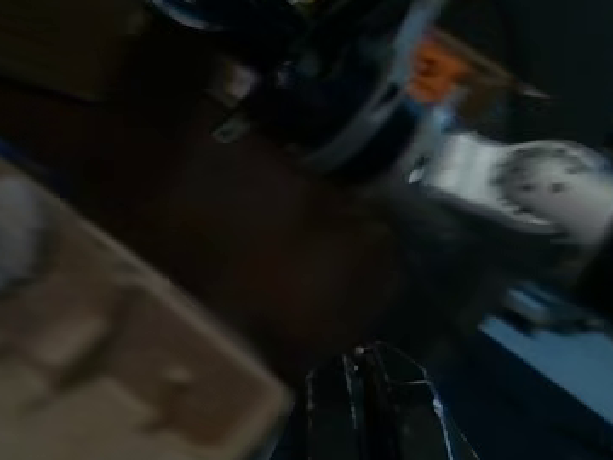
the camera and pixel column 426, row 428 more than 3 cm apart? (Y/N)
Y
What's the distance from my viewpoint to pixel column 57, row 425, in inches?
Along the camera's viewing axis, pixel column 57, row 425 is 9.5 in out.
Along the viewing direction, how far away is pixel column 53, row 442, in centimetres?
From the lens, pixel column 53, row 442 is about 23.5 cm away.
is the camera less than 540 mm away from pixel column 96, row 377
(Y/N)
Y
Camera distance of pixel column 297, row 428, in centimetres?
Along the camera's viewing axis, pixel column 297, row 428 is 8.5 cm out.
